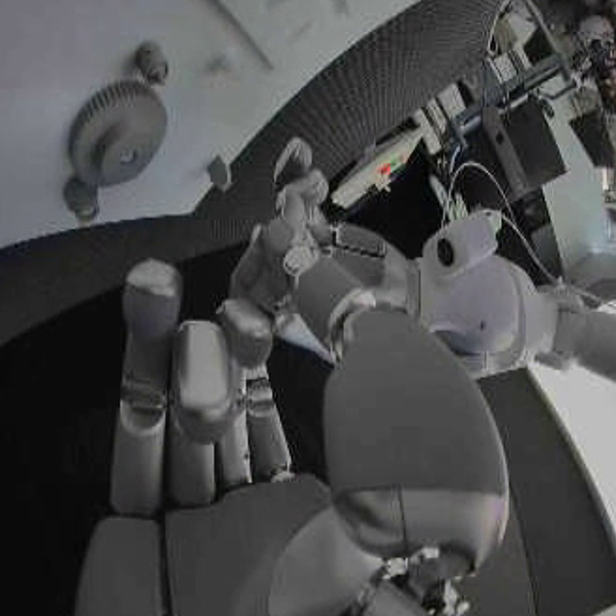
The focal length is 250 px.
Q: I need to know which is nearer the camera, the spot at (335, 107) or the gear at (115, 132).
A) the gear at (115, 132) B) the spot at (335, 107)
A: A
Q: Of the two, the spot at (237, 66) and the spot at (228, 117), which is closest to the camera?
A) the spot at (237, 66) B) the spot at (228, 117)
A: A
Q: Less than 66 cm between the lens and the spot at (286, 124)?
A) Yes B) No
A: A
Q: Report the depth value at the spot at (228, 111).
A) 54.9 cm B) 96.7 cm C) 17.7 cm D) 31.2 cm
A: C
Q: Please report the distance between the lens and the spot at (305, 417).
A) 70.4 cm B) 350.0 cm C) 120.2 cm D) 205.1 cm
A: C
